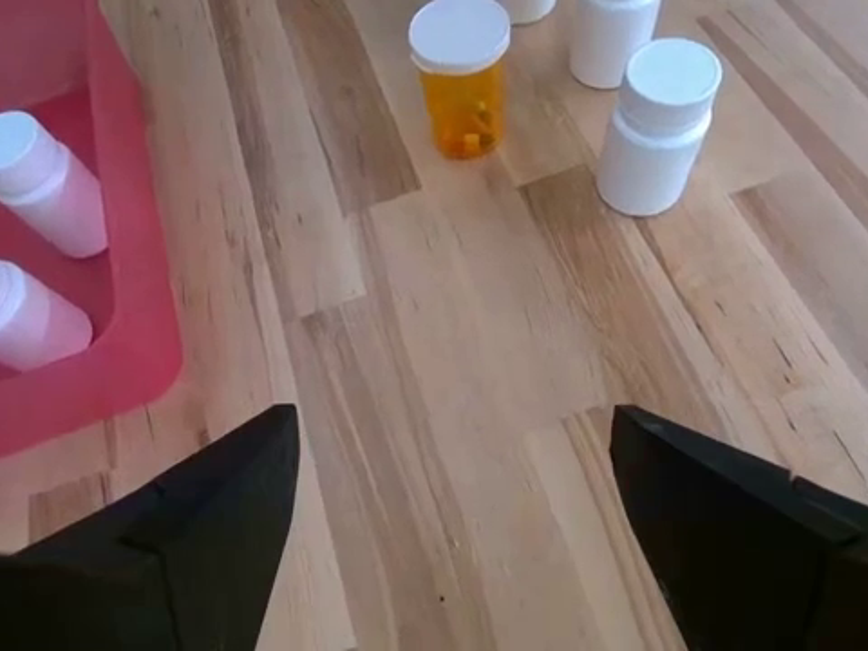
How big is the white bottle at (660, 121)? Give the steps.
True size ≈ 7.5 cm
Opposite edges: (631, 214), (686, 40)
Size in pixels = √((686 - 631)² + (214 - 40)²) = 182 px
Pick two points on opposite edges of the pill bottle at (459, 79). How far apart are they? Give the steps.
True size ≈ 3.6 cm
Opposite edges: (422, 79), (501, 79)
Size in pixels = 501 - 422 = 79 px
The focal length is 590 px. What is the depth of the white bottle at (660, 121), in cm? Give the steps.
Distance from the camera = focal length · true size / size in pixels = 590 · 7.5 / 182 = 24.3 cm
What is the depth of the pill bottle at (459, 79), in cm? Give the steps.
Distance from the camera = focal length · true size / size in pixels = 590 · 3.6 / 79 = 26.9 cm
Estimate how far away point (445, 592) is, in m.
0.223
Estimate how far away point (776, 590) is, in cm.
6.6
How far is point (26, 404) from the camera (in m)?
0.244
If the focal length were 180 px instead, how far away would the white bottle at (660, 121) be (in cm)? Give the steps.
Distance from the camera = focal length · true size / size in pixels = 180 · 7.5 / 182 = 7.4 cm
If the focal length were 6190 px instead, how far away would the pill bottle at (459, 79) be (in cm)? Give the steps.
Distance from the camera = focal length · true size / size in pixels = 6190 · 3.6 / 79 = 282.1 cm
